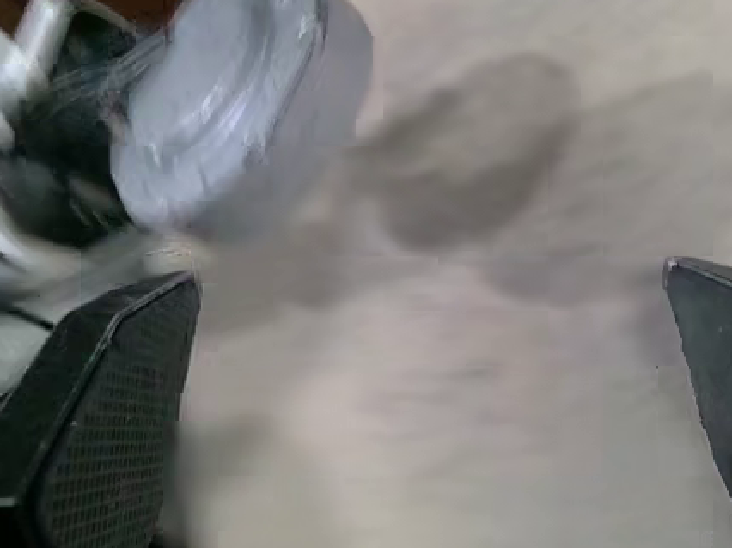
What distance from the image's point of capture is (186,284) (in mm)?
98

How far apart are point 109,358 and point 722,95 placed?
0.248m

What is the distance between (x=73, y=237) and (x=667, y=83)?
243 millimetres

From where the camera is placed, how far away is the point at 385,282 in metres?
0.298

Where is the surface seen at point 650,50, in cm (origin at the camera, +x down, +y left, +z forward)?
(-9.5, -12.1, 28.1)

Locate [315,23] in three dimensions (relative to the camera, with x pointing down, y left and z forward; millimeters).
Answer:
(-54, 11, 145)

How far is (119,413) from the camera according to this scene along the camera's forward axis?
7.4 centimetres

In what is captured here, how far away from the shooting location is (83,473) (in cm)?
6.6

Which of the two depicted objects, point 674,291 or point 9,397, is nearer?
point 9,397

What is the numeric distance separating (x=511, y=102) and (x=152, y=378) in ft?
0.876

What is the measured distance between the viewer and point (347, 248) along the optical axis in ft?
1.059

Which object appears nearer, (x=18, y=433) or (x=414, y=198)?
(x=18, y=433)

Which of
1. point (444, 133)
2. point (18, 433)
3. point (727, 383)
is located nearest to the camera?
point (18, 433)

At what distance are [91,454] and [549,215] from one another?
0.225m

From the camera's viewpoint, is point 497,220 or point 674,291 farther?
point 497,220

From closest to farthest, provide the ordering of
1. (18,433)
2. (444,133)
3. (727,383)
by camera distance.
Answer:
(18,433), (727,383), (444,133)

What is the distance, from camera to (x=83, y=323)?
3.01 inches

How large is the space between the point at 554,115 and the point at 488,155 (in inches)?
1.30

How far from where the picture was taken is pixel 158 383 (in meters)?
0.086

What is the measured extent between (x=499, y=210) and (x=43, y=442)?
23.9cm

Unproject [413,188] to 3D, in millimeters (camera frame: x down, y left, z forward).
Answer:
(-40, -22, 319)

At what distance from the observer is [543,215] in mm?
268

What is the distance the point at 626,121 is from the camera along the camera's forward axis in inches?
10.54
